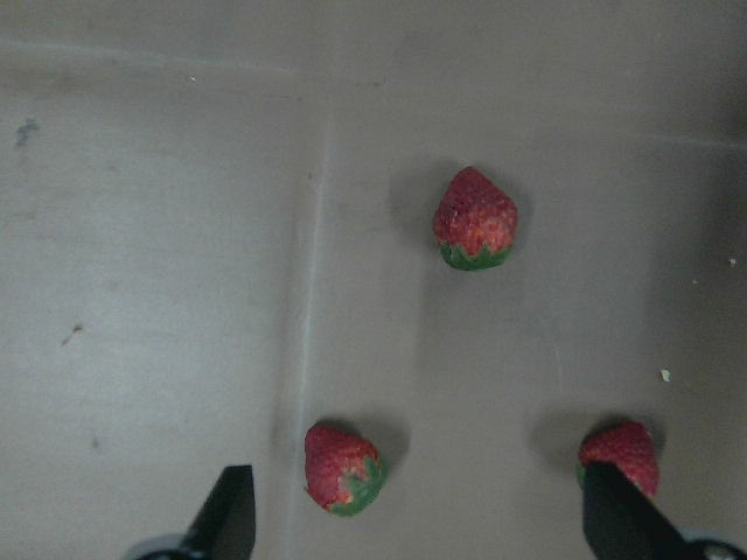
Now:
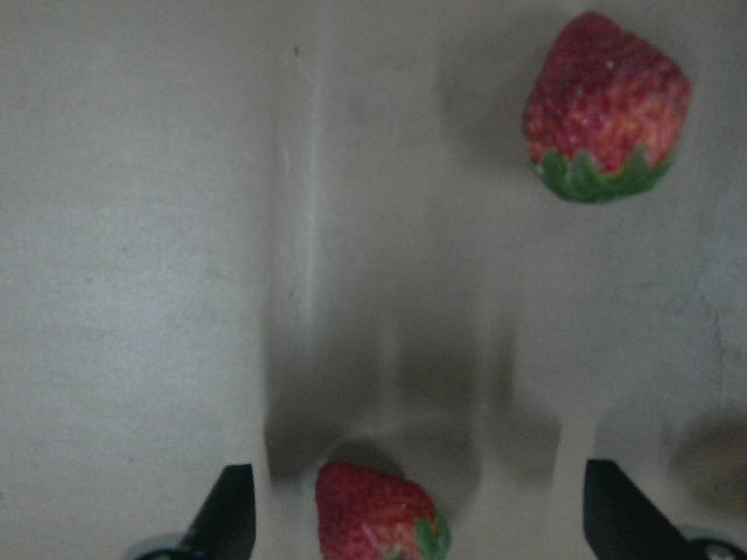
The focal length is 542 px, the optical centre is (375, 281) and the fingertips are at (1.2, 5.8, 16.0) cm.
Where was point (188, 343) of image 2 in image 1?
[231, 345]
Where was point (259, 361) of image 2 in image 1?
[275, 358]
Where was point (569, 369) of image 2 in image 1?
[464, 371]
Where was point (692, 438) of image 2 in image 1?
[543, 419]
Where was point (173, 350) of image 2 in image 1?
[221, 349]
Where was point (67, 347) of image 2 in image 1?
[155, 345]
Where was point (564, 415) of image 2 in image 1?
[461, 401]
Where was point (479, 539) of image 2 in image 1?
[408, 484]
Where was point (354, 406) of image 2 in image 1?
[332, 389]
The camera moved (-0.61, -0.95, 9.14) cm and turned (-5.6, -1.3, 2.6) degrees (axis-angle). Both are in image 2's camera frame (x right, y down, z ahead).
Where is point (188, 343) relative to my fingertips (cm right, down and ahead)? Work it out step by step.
Match in image 1: (231, 345)
Lens distortion: small
With the camera's turn undone = (231, 345) rotated by (5.6, 1.3, -2.6) degrees = (247, 298)
Parallax in x = 247 - 188 = 59 px
Pixels from centre = 247 - 375 = -128 px
Depth = (focal length * move right - pixels from centre * move ahead) / parallax = (542 * (-0.61) - (-128) * 9.14) / 59 = (-330.62 - (-1169.92)) / 59 = 839.3 / 59 = 14.2 cm
Right of the camera = (x - centre x) * depth / focal length = (188 - 375) * 14.2 / 542 = -4.9 cm
Down from the camera = (y - centre y) * depth / focal length = (343 - 281) * 14.2 / 542 = 1.6 cm
Offset = (right, down, depth) - fingertips = (-4.9, 1.6, 14.2) - (1.2, 5.8, 16.0) = (-6.1, -4.2, -1.8) cm
Between the fingers? no
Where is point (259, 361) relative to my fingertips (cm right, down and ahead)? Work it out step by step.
Match in image 1: (275, 358)
Lens distortion: small
With the camera's turn undone = (275, 358) rotated by (5.6, 1.3, -2.6) degrees = (291, 308)
Parallax in y = 308 - 361 = -53 px
Pixels from centre = 308 - 281 = 27 px
Depth = (focal length * move down - pixels from centre * move ahead) / parallax = (542 * (-0.95) - 27 * 9.14) / (-53) = (-514.9 - 246.78) / (-53) = -761.68 / (-53) = 14.4 cm
Right of the camera = (x - centre x) * depth / focal length = (259 - 375) * 14.4 / 542 = -3.1 cm
Down from the camera = (y - centre y) * depth / focal length = (361 - 281) * 14.4 / 542 = 2.1 cm
Offset = (right, down, depth) - fingertips = (-3.1, 2.1, 14.4) - (1.2, 5.8, 16.0) = (-4.3, -3.7, -1.6) cm
Between the fingers? no
